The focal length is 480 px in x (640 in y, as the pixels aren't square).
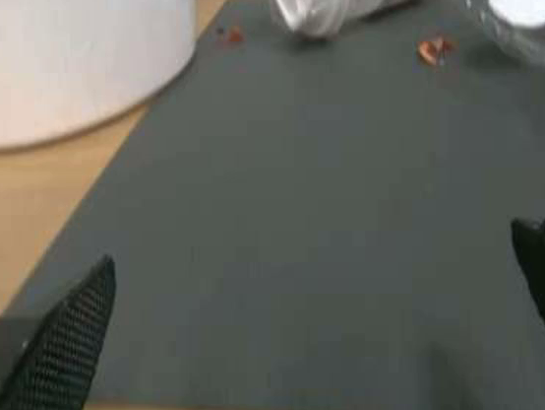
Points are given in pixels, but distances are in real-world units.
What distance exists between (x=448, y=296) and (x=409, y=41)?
200 millimetres

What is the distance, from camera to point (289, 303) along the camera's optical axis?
6.56 inches

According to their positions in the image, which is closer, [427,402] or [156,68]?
[427,402]

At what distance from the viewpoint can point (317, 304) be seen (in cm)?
16.5

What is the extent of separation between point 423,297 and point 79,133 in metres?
0.23

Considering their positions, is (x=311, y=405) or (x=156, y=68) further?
(x=156, y=68)

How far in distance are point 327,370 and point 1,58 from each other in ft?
0.74

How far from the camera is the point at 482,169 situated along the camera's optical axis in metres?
0.21

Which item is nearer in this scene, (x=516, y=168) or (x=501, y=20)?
(x=516, y=168)

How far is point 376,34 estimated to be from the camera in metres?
0.34

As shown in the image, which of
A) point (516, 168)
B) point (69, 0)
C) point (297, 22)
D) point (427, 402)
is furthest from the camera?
point (297, 22)

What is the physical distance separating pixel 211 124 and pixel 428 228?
0.14 metres

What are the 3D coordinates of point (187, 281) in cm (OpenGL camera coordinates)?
(-3.2, -2.2, -18.2)

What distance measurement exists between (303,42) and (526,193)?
0.20 metres

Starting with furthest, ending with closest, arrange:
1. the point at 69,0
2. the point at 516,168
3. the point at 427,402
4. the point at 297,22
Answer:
1. the point at 297,22
2. the point at 69,0
3. the point at 516,168
4. the point at 427,402

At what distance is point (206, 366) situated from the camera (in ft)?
0.50

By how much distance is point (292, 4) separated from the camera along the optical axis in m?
0.34

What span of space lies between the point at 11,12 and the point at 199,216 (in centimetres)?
13.8

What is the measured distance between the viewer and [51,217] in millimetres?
236

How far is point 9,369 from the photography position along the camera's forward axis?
3.07 inches

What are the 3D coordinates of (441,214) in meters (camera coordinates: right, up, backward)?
(0.067, -0.003, -0.190)

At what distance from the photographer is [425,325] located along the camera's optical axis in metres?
0.15

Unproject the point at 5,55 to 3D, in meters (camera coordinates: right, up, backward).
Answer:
(-0.147, 0.062, -0.262)
